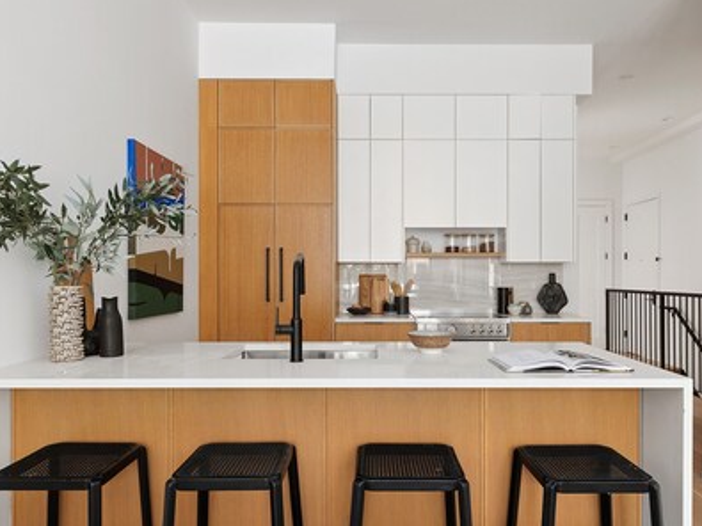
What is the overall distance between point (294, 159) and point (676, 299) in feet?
17.4

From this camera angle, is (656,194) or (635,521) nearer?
(635,521)

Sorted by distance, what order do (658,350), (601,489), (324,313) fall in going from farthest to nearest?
(658,350) > (324,313) > (601,489)

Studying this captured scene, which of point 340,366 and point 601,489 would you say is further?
point 340,366

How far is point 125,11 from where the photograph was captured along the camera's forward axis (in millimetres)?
3203

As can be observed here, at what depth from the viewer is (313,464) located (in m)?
2.10

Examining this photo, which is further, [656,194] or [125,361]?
[656,194]

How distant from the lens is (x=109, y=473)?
1.72m

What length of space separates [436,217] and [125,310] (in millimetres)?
2599

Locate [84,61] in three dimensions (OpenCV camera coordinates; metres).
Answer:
(-1.19, -0.90, 2.74)

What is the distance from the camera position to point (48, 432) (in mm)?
2095

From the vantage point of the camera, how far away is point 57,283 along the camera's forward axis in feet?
7.15

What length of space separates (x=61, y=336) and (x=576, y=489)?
177 centimetres

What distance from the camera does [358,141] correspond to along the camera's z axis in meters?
4.86

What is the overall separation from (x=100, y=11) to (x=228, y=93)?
5.39 feet

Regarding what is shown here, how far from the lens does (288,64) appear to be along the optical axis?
454 centimetres

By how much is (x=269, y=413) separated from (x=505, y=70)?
12.4 feet

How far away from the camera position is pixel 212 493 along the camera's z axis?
2106 millimetres

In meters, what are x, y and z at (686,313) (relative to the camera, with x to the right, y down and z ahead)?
(3.93, 0.60, 6.89)

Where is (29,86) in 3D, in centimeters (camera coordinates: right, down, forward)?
(-121, -67, 232)

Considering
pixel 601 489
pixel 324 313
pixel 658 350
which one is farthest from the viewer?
pixel 658 350

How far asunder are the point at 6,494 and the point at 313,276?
2676 millimetres

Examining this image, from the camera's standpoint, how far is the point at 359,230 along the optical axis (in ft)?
15.9
